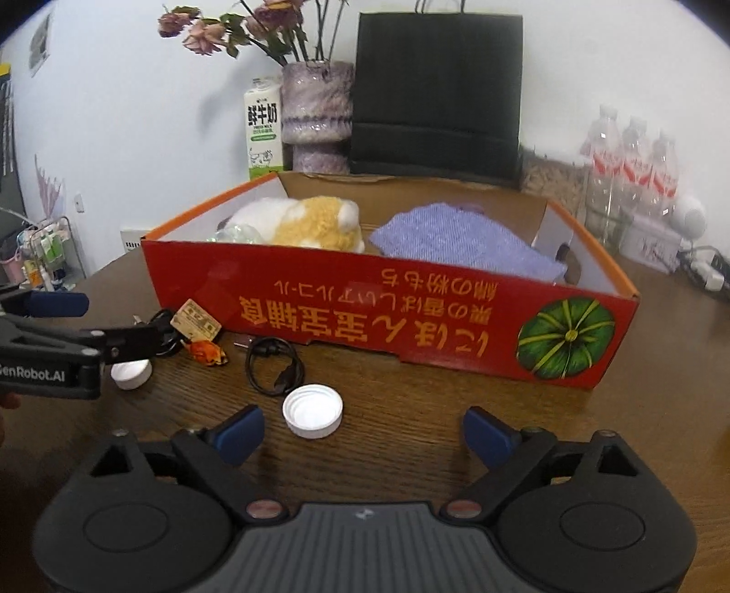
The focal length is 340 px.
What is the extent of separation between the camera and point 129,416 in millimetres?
165

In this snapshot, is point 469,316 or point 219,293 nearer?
point 469,316

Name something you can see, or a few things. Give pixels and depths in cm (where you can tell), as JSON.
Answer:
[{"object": "coiled black cable", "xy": [274, 367]}, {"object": "purple cloth", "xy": [461, 241], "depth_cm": 25.8}, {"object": "brown worktop", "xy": [662, 374]}, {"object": "red cardboard box", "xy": [393, 309], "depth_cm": 18.5}, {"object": "plush toy", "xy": [310, 221], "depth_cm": 22.9}, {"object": "tan card", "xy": [196, 320], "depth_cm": 21.2}]

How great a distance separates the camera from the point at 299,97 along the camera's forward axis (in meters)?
0.451

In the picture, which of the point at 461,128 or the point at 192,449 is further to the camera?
the point at 461,128

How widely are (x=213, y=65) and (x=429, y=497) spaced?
914mm

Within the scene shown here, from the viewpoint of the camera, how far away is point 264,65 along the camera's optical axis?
0.539 m

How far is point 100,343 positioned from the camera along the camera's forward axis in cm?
12.2

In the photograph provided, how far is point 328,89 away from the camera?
44.3 centimetres

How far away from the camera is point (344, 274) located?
0.585 feet

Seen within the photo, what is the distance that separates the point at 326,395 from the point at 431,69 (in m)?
0.475

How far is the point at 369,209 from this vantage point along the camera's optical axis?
1.264 ft

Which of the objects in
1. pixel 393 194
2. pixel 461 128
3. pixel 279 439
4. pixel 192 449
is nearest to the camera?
pixel 192 449

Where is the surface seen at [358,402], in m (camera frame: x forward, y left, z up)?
(0.184, 0.004, -0.040)

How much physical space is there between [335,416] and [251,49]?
2.588 feet

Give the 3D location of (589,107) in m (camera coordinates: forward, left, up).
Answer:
(0.390, -0.381, 0.379)

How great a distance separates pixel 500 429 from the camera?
0.108m

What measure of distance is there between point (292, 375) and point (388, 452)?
73 millimetres
